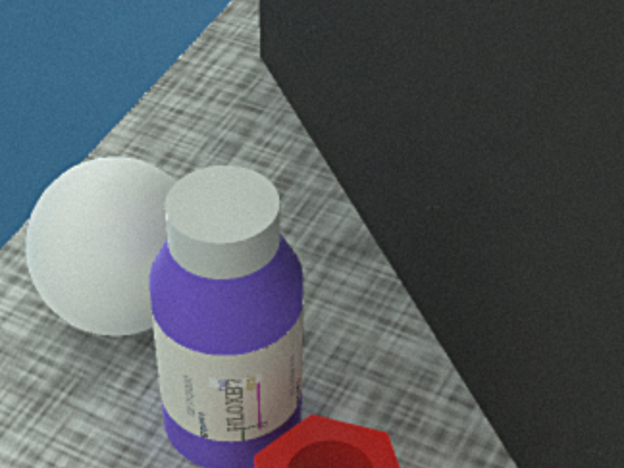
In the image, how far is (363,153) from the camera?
0.464 metres

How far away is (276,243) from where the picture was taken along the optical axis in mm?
361

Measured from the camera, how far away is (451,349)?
17.05 inches

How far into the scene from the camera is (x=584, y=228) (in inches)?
13.05

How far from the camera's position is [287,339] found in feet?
1.235

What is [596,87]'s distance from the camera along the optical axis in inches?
12.22

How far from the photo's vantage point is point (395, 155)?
43.6cm

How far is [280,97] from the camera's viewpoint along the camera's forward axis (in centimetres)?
53.3

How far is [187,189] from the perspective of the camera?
0.362 m
